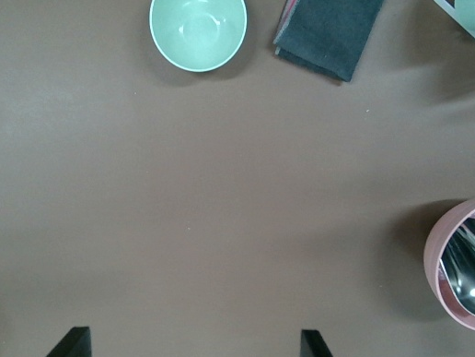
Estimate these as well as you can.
- How far does the arm still need to advance before the fingertips are even with the green bowl located at [198, 21]?
(1) 0.204 m
(2) 0.346 m
- 2
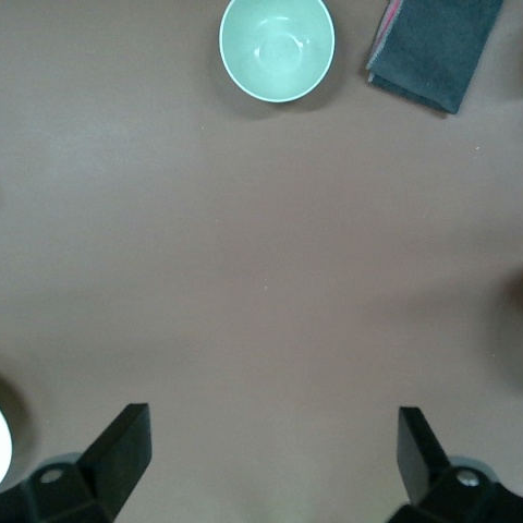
- How far does the arm still need to advance before the fingertips are even with the green bowl located at [277, 43]?
(1) 0.346 m
(2) 0.211 m
- 1
